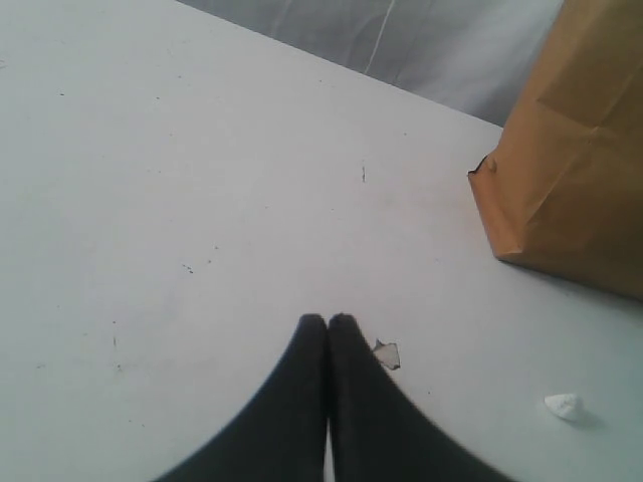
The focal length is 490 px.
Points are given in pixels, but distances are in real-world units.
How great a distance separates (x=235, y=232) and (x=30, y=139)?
6.31 inches

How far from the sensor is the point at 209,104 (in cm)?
47.7

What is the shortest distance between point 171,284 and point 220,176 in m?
0.12

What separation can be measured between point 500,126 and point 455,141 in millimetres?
186

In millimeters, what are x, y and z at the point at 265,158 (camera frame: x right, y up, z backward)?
(-49, 54, -444)

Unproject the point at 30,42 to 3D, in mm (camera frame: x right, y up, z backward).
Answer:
(-260, 158, -449)

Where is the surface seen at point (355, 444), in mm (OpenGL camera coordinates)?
(5, -31, -68)

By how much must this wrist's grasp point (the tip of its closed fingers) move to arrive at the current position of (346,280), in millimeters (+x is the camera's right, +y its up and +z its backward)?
(17, -13, -240)

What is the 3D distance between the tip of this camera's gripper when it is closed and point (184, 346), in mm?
174

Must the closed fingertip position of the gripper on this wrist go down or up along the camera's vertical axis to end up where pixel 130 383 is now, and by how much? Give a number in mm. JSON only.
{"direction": "down", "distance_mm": 49}

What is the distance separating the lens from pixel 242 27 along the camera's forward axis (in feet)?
2.16

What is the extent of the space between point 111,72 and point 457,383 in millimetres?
394

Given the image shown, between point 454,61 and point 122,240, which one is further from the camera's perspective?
point 454,61

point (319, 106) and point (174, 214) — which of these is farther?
point (319, 106)

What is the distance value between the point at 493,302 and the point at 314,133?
23.8cm

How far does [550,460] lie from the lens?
11.96 inches

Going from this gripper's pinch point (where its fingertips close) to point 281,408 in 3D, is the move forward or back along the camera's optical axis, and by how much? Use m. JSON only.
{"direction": "back", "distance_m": 0.043}

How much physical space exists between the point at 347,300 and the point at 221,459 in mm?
284

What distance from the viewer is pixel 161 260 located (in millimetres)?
314

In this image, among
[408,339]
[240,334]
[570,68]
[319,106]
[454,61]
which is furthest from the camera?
[454,61]

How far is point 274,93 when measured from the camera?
541 millimetres

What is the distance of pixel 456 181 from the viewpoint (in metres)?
0.53

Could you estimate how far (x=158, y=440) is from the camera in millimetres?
230

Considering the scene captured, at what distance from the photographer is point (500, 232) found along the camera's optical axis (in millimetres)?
451

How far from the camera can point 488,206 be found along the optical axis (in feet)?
1.59

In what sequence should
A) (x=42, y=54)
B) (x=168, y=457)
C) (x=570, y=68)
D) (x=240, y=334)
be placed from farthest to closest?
(x=42, y=54), (x=570, y=68), (x=240, y=334), (x=168, y=457)

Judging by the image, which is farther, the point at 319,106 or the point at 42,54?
the point at 319,106
